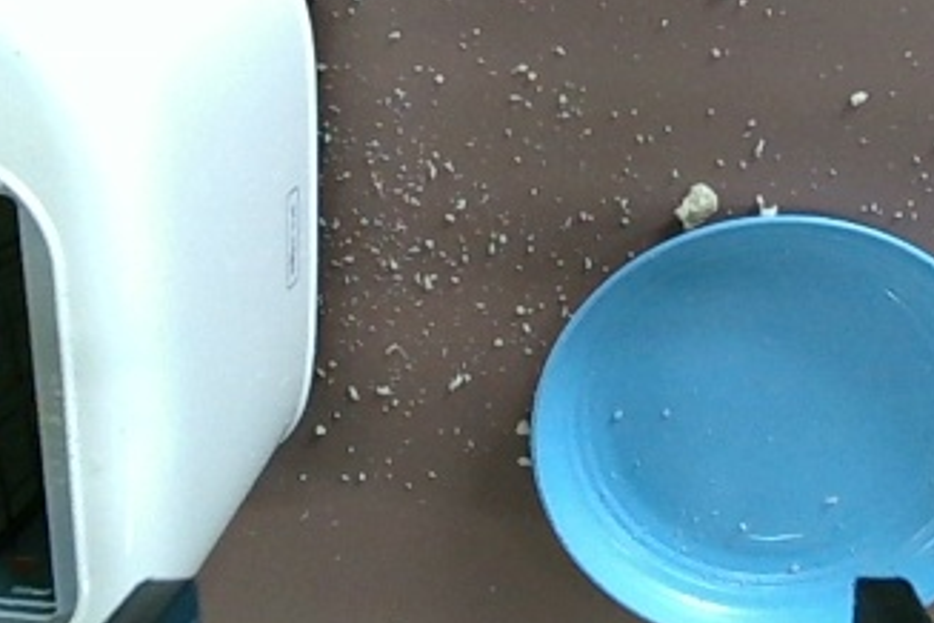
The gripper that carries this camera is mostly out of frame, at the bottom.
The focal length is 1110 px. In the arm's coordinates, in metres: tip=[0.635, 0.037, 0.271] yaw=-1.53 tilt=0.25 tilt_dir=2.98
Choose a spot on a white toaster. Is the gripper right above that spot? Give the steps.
White toaster: pixel (104, 118)
Where the gripper would land: (608, 108)
Error right in the picture ≈ -0.117 m
Error up in the picture ≈ 0.040 m
Picture right, in the arm's axes = (cos(yaw), sin(yaw)) = (cos(-1.53), sin(-1.53)) = (0.041, -0.999)
Picture up, in the arm's axes = (-sin(yaw), cos(yaw)) = (0.999, 0.041)
Move = error right × picture right + error up × picture up = -0.117 × (0.041, -0.999) + 0.040 × (0.999, 0.041) = (0.035, 0.119) m
Target = tip + move = (0.635, 0.037) + (0.035, 0.119) = (0.670, 0.156) m
Length of the move = √(0.035² + 0.119²) = 0.124 m
Lined up (within 0.02 m)? 0.124 ≥ 0.02, so no
